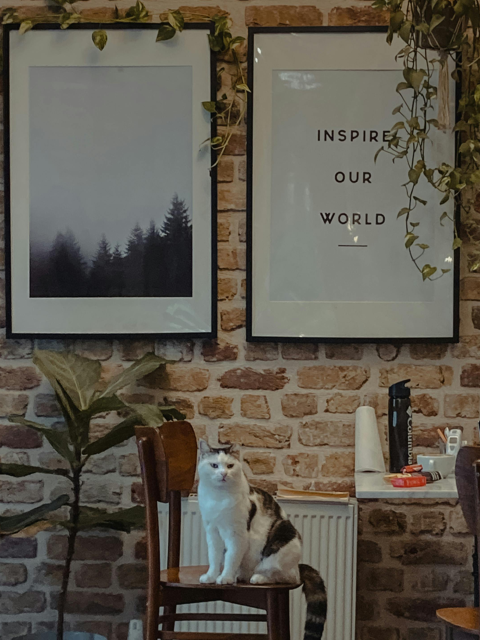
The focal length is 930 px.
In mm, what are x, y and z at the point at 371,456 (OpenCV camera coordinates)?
(445, 463, 3108)

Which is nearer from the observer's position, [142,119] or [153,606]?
[153,606]

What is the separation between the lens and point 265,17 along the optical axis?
3507mm

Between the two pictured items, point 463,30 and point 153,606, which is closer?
point 153,606

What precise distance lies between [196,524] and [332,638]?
2.07 feet

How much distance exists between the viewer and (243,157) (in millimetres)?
3520

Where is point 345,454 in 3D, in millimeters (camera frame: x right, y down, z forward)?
(393, 504, 3432)

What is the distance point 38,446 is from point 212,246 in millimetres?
1008

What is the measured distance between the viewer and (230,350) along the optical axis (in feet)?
11.5

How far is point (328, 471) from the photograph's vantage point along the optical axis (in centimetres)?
343

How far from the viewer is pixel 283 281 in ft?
11.4

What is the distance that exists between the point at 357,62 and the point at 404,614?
205cm

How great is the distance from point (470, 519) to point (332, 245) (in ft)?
4.93

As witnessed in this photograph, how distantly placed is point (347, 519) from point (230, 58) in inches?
69.0

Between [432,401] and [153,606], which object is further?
[432,401]

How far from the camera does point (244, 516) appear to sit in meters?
2.71

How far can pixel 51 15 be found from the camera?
356cm

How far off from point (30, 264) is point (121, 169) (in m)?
0.50

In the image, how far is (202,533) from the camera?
3299 millimetres

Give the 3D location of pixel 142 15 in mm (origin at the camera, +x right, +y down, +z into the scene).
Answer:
(-359, -1126, 3508)

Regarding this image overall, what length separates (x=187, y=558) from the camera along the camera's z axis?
3.29 metres
